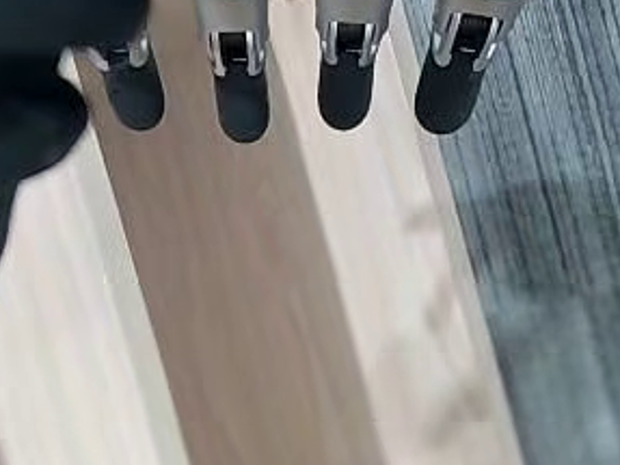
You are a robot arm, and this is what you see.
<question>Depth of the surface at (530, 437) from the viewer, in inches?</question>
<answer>Roughly 26 in.</answer>
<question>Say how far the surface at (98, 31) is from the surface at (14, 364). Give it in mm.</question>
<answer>Roughly 291 mm.</answer>
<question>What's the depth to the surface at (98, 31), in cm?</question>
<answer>Roughly 6 cm.</answer>
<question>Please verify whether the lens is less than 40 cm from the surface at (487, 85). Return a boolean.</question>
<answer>False</answer>
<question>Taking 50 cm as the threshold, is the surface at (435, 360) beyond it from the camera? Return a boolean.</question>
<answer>True</answer>
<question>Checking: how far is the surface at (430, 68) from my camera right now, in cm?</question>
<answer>Roughly 18 cm.</answer>
